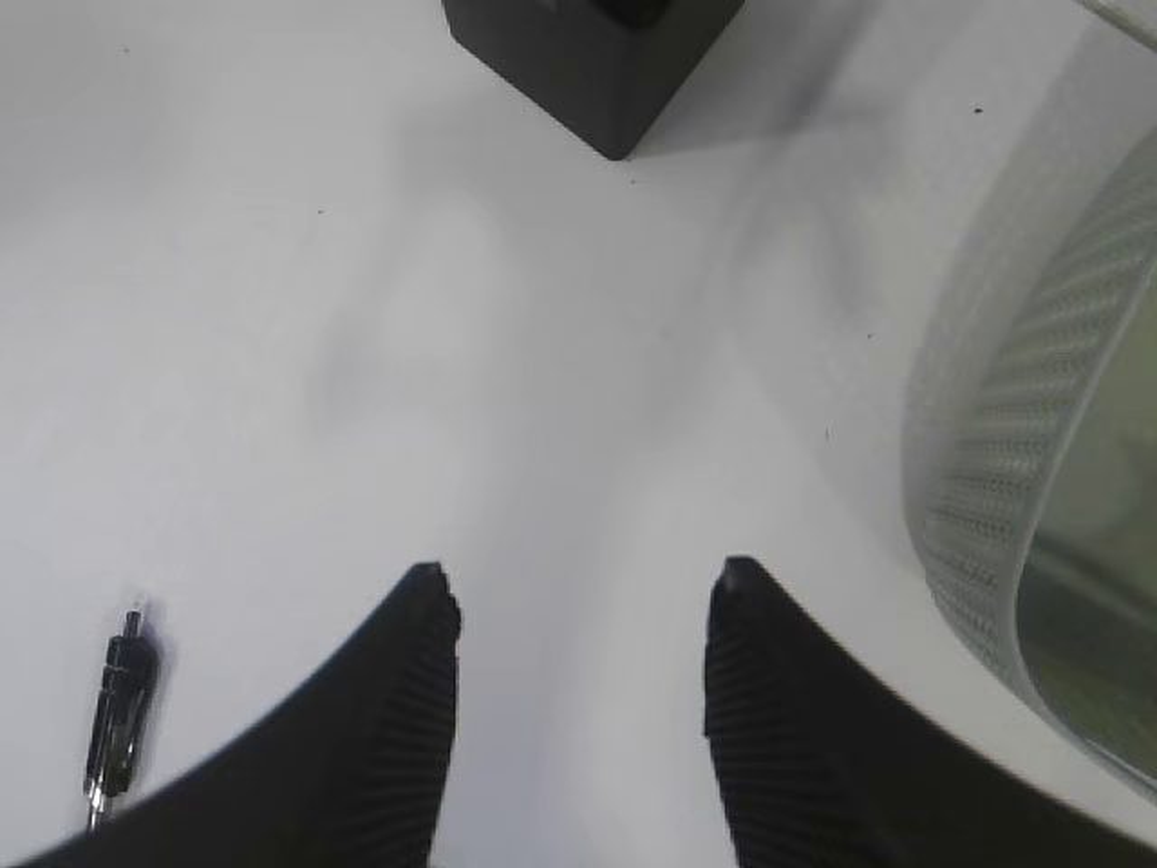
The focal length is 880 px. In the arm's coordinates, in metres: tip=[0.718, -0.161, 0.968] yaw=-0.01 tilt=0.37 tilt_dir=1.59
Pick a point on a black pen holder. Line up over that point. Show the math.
Black pen holder: at (601, 64)
Where the gripper would land: (569, 445)
Error right in the image: about 0.008 m
Error up in the image: about 0.104 m
Image right, in the arm's axes = (cos(yaw), sin(yaw)) = (cos(-0.01), sin(-0.01)) = (1.000, -0.010)
Image up, in the arm's axes = (-sin(yaw), cos(yaw)) = (0.010, 1.000)
Move = error right * image right + error up * image up = 0.008 * (1.000, -0.010) + 0.104 * (0.010, 1.000) = (0.009, 0.104) m
Target = tip + move = (0.718, -0.161) + (0.009, 0.104) = (0.727, -0.057) m
Distance to move = sqrt(0.009^2 + 0.104^2) = 0.104 m
Lined up before the move (within 0.02 m)? 0.104 >= 0.02, so no
